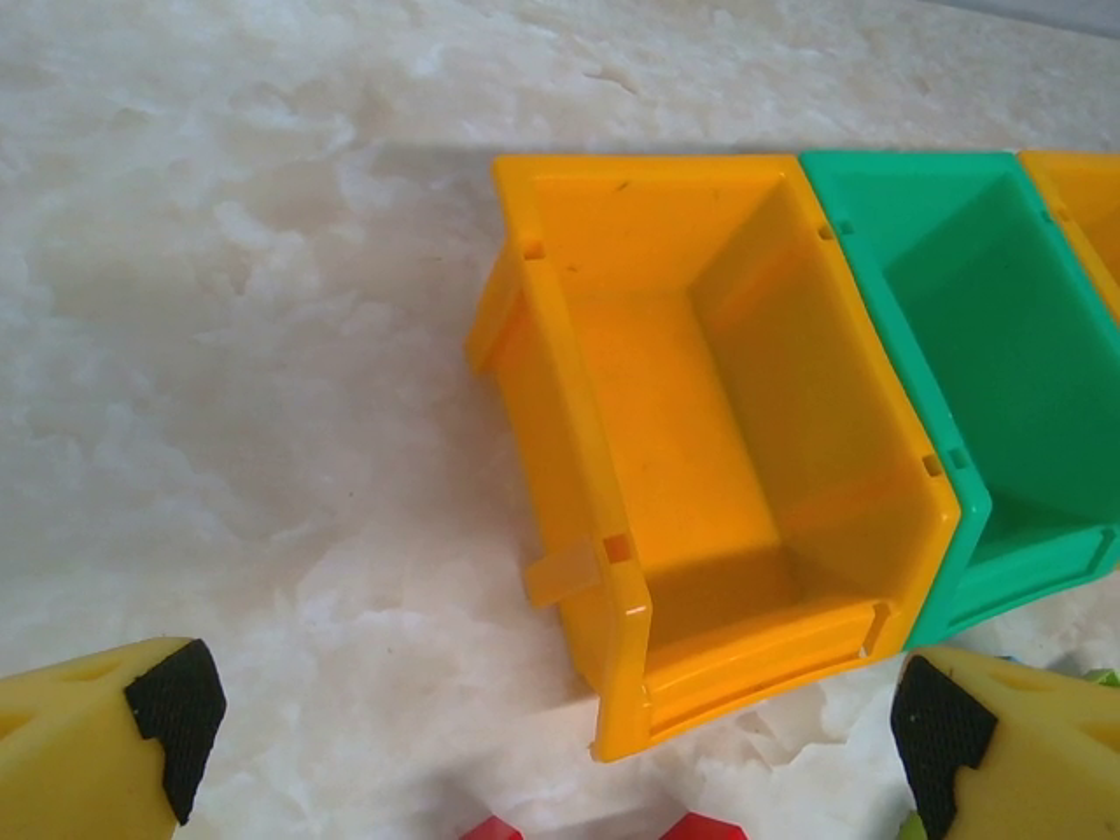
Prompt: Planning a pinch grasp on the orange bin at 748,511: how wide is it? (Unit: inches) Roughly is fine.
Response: 5in.

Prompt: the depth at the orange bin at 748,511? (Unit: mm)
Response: 280mm.

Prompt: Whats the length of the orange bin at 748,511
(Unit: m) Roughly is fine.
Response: 0.18m.

